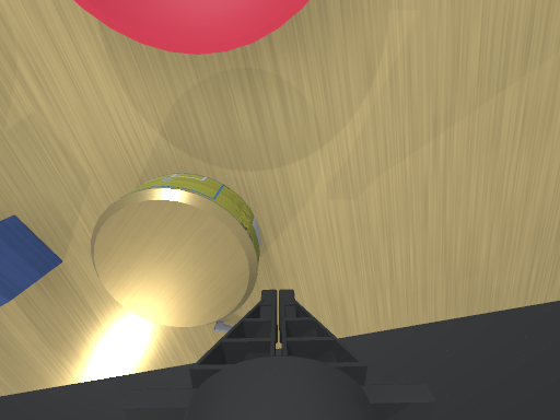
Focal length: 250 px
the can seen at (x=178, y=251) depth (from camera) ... 4.9 inches.
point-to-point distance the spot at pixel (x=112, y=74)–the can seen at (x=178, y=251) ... 3.6 inches.
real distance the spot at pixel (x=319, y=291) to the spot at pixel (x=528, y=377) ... 78.8 inches.
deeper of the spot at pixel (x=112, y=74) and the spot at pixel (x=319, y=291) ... The spot at pixel (x=319, y=291).
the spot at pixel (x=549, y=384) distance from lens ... 55.8 inches.
